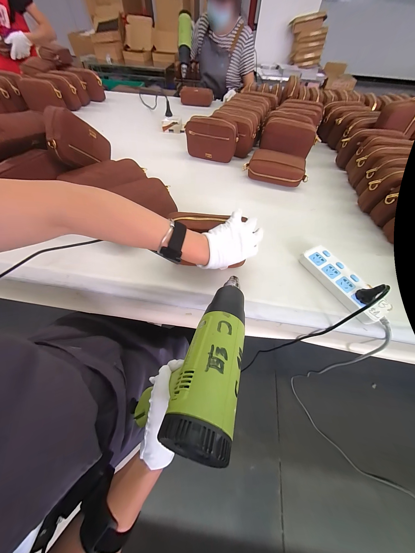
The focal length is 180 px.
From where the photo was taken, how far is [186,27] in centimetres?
98.0

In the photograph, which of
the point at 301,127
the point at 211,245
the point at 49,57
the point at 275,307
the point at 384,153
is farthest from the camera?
the point at 49,57

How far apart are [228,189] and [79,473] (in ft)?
2.353

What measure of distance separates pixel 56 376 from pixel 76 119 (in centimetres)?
63.5

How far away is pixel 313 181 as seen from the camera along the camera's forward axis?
664 millimetres

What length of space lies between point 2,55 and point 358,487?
9.294 ft

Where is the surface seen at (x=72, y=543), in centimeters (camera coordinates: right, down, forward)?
(-16.1, 31.8, 21.2)

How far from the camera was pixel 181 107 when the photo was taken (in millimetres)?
1079

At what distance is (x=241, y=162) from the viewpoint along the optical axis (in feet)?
2.372

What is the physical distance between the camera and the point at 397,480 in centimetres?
73.3

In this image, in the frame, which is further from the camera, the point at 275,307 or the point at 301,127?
the point at 301,127

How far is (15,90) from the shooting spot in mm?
818

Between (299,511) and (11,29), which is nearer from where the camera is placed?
(299,511)

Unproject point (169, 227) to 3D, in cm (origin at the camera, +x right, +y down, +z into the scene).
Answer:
(-6.2, -7.8, 28.5)

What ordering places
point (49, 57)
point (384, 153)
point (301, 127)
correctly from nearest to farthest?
point (384, 153) < point (301, 127) < point (49, 57)

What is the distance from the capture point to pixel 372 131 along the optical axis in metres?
0.618

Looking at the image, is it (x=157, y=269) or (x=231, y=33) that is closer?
(x=157, y=269)

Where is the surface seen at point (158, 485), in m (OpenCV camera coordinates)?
(-0.206, 0.880, 0.747)

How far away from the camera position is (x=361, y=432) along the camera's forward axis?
89.1cm

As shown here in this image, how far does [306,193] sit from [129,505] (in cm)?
83.6

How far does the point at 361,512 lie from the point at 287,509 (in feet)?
0.858

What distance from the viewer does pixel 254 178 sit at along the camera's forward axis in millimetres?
648

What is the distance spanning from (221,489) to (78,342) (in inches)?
33.23
